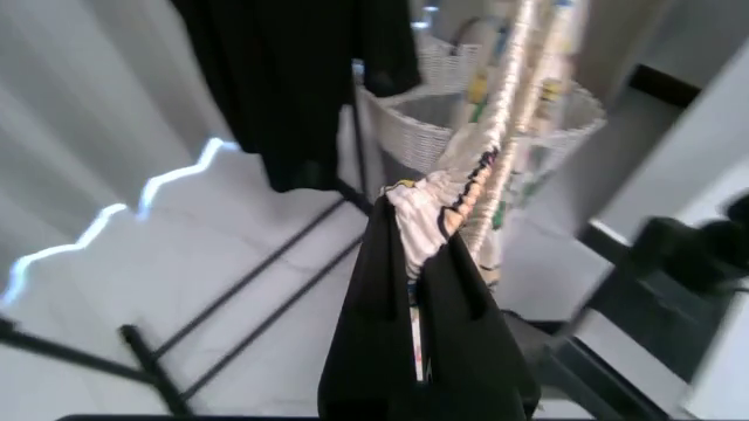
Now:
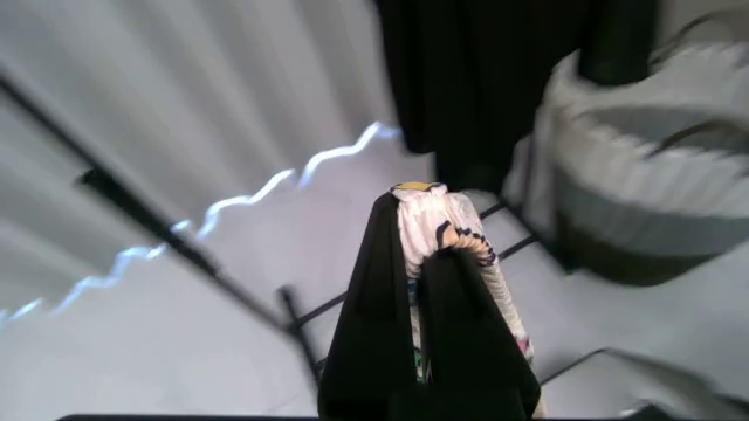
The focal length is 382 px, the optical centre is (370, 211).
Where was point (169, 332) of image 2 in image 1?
out of view
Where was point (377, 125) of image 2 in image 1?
[217, 139]
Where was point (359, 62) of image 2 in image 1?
[180, 74]
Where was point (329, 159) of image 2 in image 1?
[171, 182]
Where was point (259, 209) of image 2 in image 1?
[89, 253]
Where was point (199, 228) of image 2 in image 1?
[3, 294]
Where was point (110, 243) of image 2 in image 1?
out of view
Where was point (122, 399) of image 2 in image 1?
out of view
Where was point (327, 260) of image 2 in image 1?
[182, 290]
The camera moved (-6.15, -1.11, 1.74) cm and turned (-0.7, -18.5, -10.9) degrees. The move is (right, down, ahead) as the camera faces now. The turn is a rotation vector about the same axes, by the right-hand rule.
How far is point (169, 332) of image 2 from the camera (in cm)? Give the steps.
Same point in image 1: out of view, so can't triangulate
Estimated depth ≈ 114.6 cm
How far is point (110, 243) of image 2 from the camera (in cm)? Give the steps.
Same point in image 1: out of view, so can't triangulate
Estimated depth ≈ 125.5 cm
